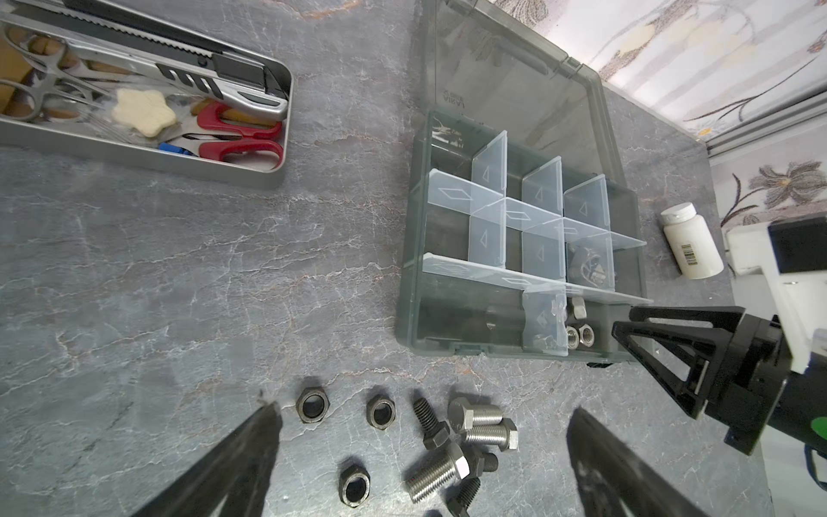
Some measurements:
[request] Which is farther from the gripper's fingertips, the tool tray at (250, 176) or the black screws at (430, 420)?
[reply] The tool tray
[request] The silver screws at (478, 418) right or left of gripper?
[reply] Right
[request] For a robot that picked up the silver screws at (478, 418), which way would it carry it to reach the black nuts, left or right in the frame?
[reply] Left
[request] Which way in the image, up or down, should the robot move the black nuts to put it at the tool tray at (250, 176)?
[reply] Up
